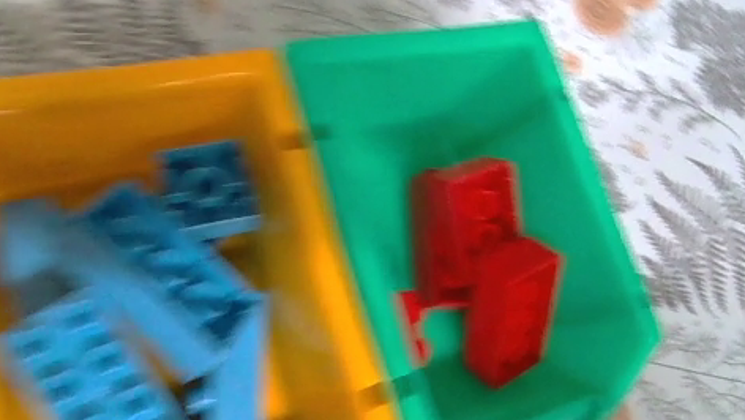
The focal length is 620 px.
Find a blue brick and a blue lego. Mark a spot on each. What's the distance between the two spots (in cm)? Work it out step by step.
Blue brick: pixel (190, 303), depth: about 20.7 cm
Blue lego: pixel (207, 185), depth: about 22.8 cm
Gap in the image plane: about 4.2 cm
Depth gap = 22.8 - 20.7 = 2.1 cm
Total distance = sqrt(gap in the image plane^2 + depth gap^2) = sqrt(4.2^2 + 2.1^2) = 4.7 cm
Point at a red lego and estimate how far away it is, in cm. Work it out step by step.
Location: (509, 315)
Opposite edges: (495, 385), (525, 238)
Span in the image = sqrt((525 - 495)^2 + (385 - 238)^2) = 150 px
True span: about 6.7 cm
Distance from the camera = focal length * true span / span in the image = 620 * 6.7 / 150 = 27.7 cm
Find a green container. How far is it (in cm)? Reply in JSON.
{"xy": [400, 106], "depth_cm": 27.9}
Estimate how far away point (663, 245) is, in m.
0.358
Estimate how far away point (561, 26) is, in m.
0.372
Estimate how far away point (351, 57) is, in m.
0.223
